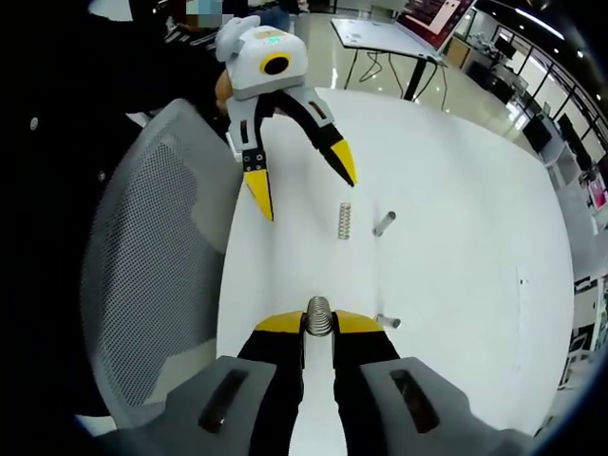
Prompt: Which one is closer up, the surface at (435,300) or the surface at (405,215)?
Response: surface at (435,300)

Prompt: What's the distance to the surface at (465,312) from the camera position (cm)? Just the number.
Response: 23.2

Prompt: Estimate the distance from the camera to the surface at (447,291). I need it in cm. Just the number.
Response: 24.8

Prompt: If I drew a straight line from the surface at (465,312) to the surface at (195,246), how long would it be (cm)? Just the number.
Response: 43.2

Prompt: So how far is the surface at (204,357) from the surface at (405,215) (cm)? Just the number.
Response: 39.6

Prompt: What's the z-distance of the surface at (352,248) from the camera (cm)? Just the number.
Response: 27.6

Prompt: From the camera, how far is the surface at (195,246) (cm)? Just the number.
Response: 25.4

